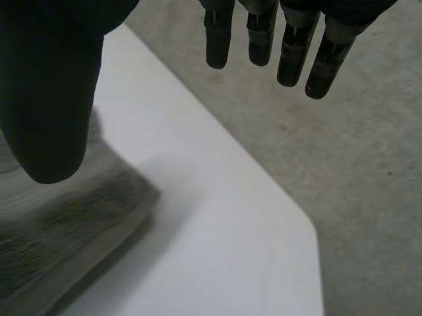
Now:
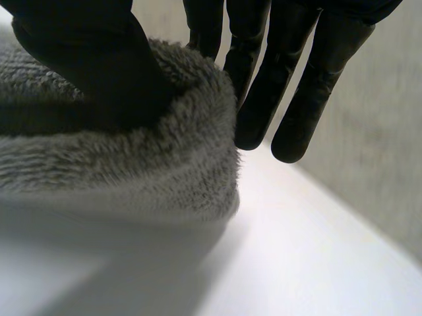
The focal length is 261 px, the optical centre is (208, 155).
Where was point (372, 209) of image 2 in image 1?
[283, 178]
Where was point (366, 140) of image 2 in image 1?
[286, 116]
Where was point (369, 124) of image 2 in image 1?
[291, 102]
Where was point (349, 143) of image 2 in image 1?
[272, 117]
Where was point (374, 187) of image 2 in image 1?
[287, 160]
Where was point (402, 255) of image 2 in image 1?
[296, 219]
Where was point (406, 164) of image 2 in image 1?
[315, 142]
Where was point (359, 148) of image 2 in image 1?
[280, 123]
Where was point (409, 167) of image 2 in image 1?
[317, 145]
